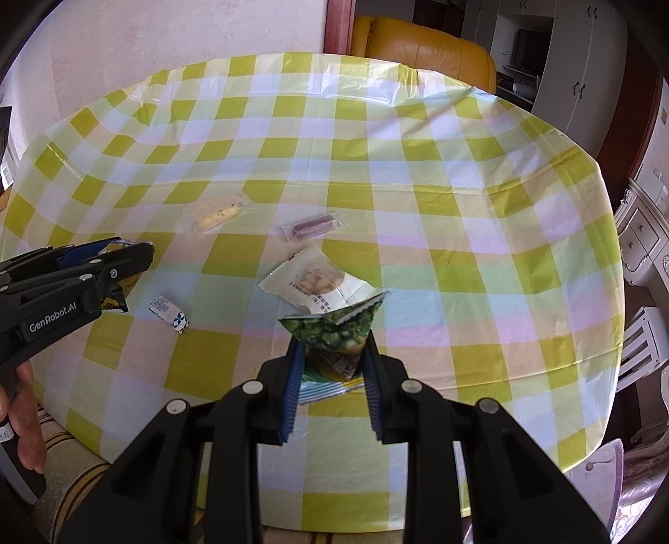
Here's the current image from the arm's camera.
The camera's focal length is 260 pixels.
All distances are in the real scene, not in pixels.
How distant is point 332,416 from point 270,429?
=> Close to 107 mm.
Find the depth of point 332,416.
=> I'd estimate 156 mm.
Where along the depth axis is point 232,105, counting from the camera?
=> I'd say 383 mm.
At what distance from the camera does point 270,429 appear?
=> 64 mm from the camera.
